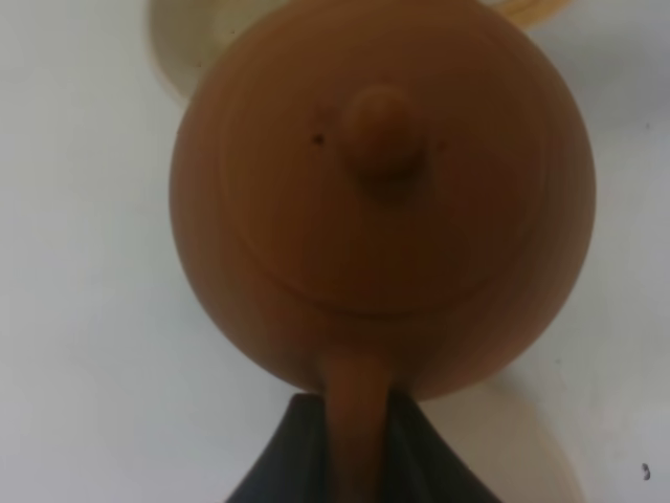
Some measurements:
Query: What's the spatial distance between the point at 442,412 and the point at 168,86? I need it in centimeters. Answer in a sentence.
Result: The point at 442,412 and the point at 168,86 sit about 15 centimetres from each other.
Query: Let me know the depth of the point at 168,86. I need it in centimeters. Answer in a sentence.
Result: The point at 168,86 sits 23 centimetres from the camera.
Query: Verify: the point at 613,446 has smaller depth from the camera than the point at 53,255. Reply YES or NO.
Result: YES
